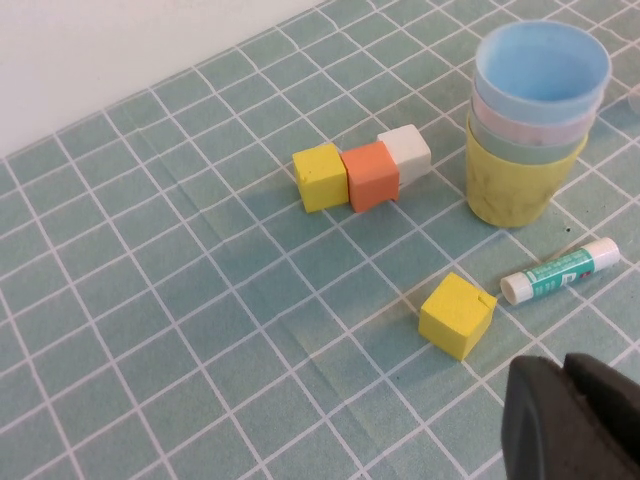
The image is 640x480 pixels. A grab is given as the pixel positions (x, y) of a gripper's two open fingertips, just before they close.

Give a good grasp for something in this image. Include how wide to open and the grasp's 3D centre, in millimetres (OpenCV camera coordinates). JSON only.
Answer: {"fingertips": [[462, 84], [606, 108]], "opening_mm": 90, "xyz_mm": [135, -97, 394]}

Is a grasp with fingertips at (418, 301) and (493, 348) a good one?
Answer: Yes

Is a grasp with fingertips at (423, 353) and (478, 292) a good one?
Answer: Yes

